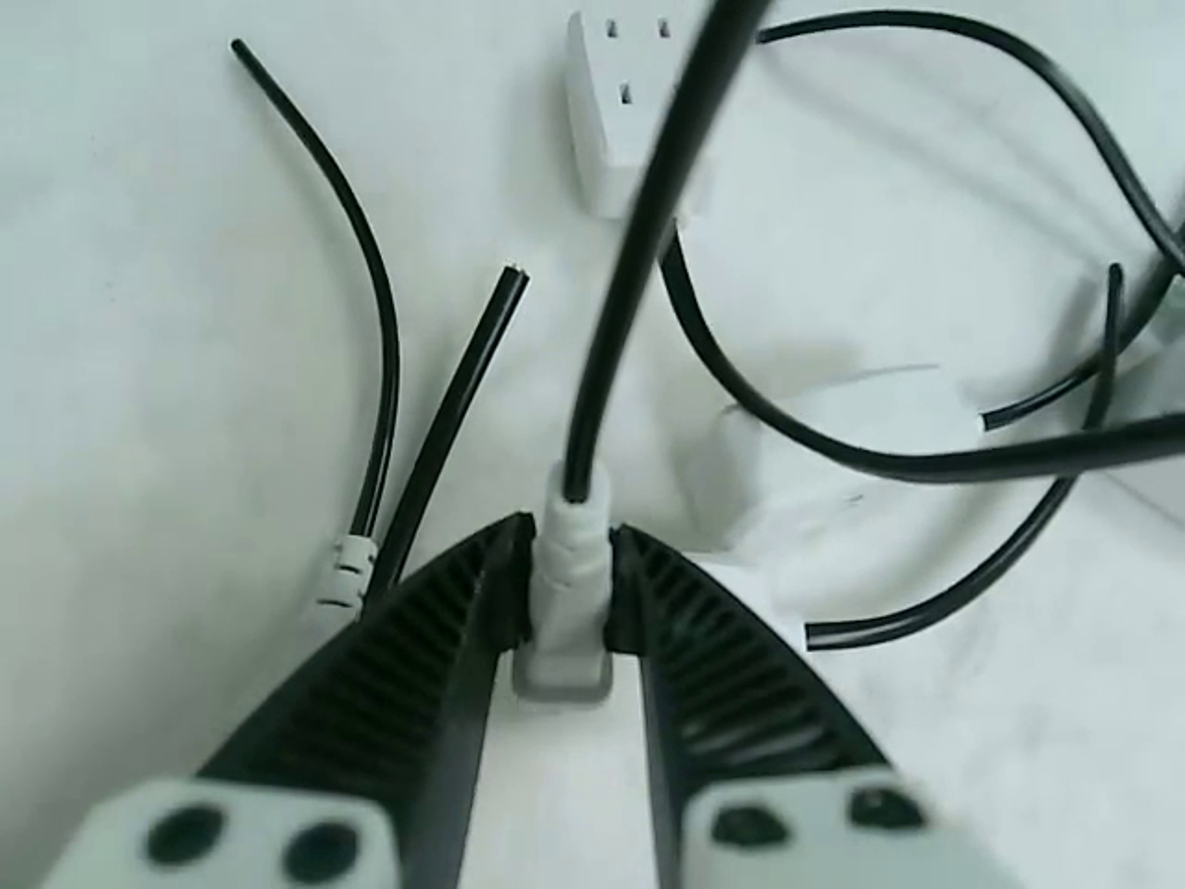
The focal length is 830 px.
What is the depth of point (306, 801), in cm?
7.6
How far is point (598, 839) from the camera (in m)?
0.148
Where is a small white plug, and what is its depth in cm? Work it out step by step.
Pixel: (565, 665)
Opposite edges: (530, 584), (611, 584)
Apparent span = 611 - 530 = 81 px
True span ≈ 1.3 cm
Distance = focal length × true span / apparent span = 830 × 1.3 / 81 = 13.3 cm
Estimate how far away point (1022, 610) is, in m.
0.173
